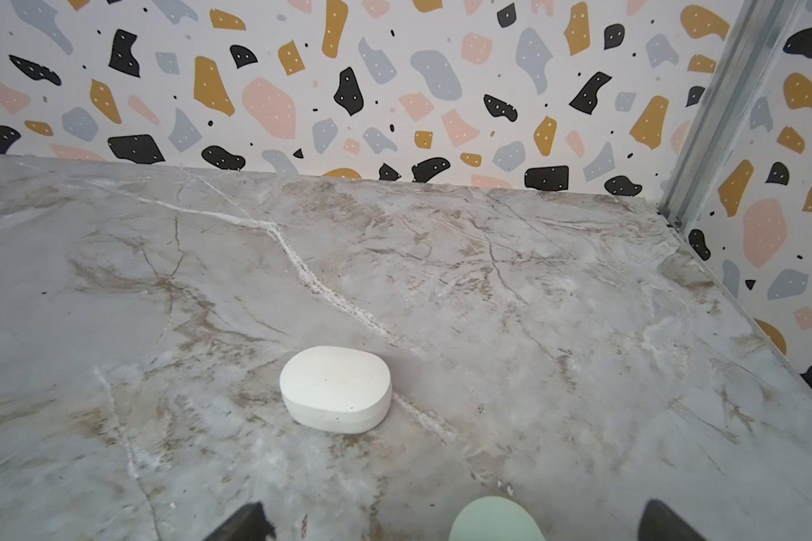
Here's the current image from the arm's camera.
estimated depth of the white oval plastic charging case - 20 cm
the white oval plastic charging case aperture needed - 6 cm
